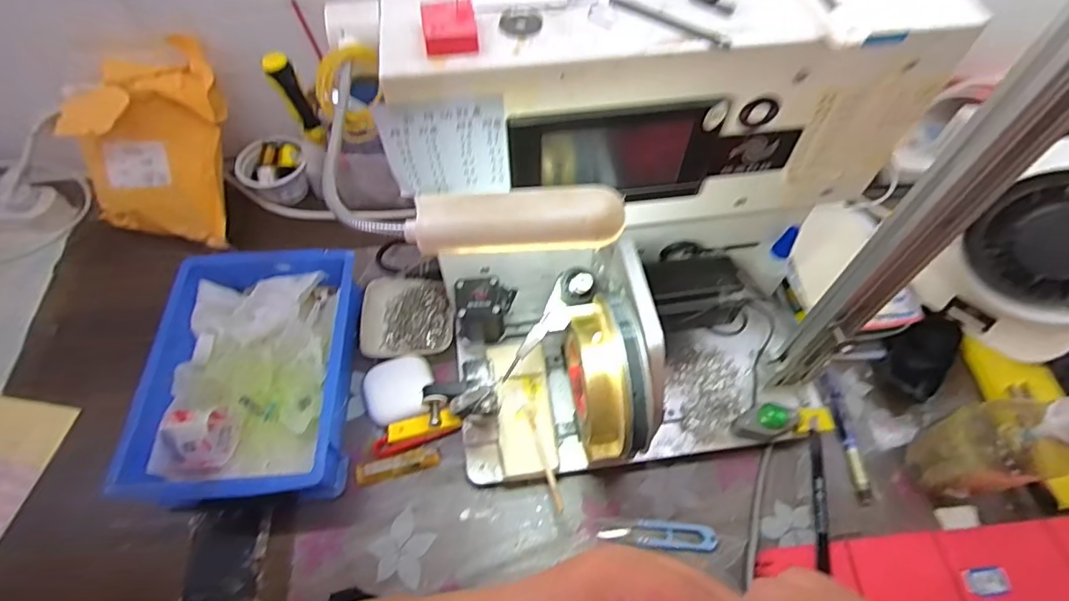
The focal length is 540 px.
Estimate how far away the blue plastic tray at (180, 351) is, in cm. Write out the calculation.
Opposite edges: (108, 467), (349, 465)
Physical size across the view: about 24.0 cm
Apparent size = sqrt((349 - 108)^2 + (467 - 465)^2) = 241 px
Depth = focal length * physical size / apparent size = 540 * 24.0 / 241 = 53.8 cm
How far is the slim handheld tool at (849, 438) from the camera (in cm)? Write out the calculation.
Opposite edges: (825, 372), (868, 503)
Physical size across the view: about 13.6 cm
Apparent size = sqrt((868 - 825)^2 + (503 - 372)^2) = 138 px
Depth = focal length * physical size / apparent size = 540 * 13.6 / 138 = 53.2 cm
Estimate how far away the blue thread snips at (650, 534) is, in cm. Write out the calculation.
Opposite edges: (598, 531), (718, 544)
Physical size across the view: about 10.9 cm
Apparent size = sqrt((718 - 598)^2 + (544 - 531)^2) = 121 px
Depth = focal length * physical size / apparent size = 540 * 10.9 / 121 = 48.6 cm
